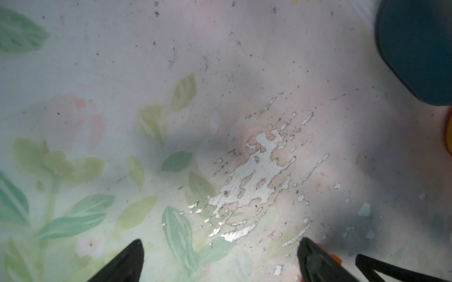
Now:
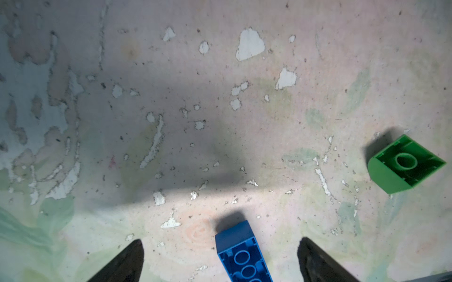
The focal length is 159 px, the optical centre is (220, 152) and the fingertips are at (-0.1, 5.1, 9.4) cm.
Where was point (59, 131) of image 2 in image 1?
[260, 201]
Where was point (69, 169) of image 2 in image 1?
[247, 225]
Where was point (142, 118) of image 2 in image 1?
[302, 218]
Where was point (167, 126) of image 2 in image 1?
[309, 229]
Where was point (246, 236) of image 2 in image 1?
out of view
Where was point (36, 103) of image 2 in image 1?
[261, 181]
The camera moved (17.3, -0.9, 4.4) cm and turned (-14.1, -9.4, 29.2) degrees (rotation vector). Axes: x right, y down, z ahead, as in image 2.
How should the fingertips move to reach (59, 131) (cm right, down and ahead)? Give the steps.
Same point in image 1: (260, 201)
Lens distortion: small
With the camera's turn undone = (260, 201) rotated by (14.1, 9.4, -29.2) degrees = (297, 131)
Disparity in x = 297 - 59 = 238 px
Pixels from centre = 297 - 220 = 77 px
Depth = (focal length · move right - pixels from centre · move ahead) / disparity = (159 · 17.3 - 77 · 4.4) / 238 = (2750.7 - 338.8) / 238 = 2411.9 / 238 = 10.1 cm
Right of the camera = (x - centre x) · depth / focal length = (59 - 220) · 10.1 / 159 = -10.2 cm
Down from the camera = (y - centre y) · depth / focal length = (131 - 152) · 10.1 / 159 = -1.3 cm
Offset = (right, down, depth) - fingertips = (-10.2, -1.3, 10.1) - (-0.1, 5.1, 9.4) = (-10.1, -6.4, 0.7) cm
Between the fingers? no
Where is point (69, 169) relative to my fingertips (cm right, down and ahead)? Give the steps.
Same point in image 1: (247, 225)
Lens distortion: small
With the camera's turn undone = (247, 225) rotated by (14.1, 9.4, -29.2) degrees = (294, 158)
Disparity in x = 294 - 69 = 225 px
Pixels from centre = 294 - 220 = 74 px
Depth = (focal length · move right - pixels from centre · move ahead) / disparity = (159 · 17.3 - 74 · 4.4) / 225 = (2750.7 - 325.6) / 225 = 2425.1 / 225 = 10.8 cm
Right of the camera ≈ -10.3 cm
Down from the camera ≈ 1.0 cm
Offset = (right, down, depth) - fingertips = (-10.3, 1.0, 10.8) - (-0.1, 5.1, 9.4) = (-10.2, -4.1, 1.4) cm
Between the fingers? no
